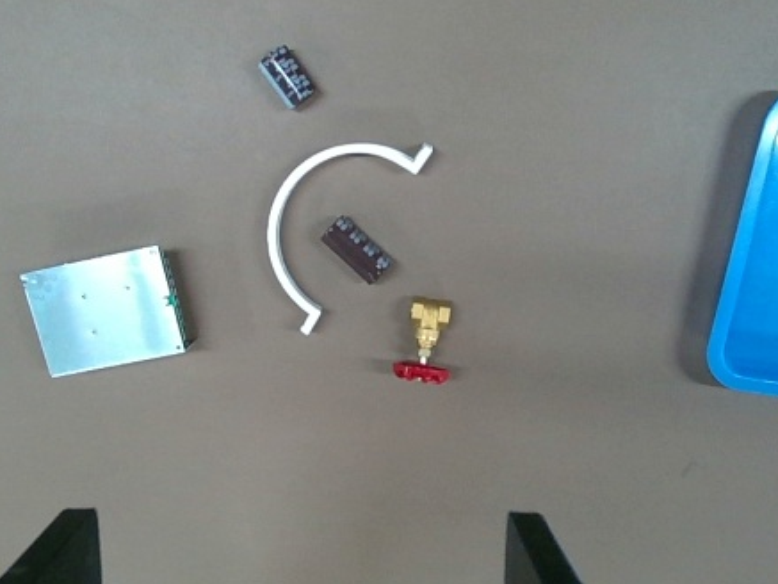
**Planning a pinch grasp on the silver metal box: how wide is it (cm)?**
approximately 13.0 centimeters

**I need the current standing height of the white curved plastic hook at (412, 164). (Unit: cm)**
approximately 2.4 centimeters

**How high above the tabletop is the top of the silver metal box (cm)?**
approximately 3.5 centimeters

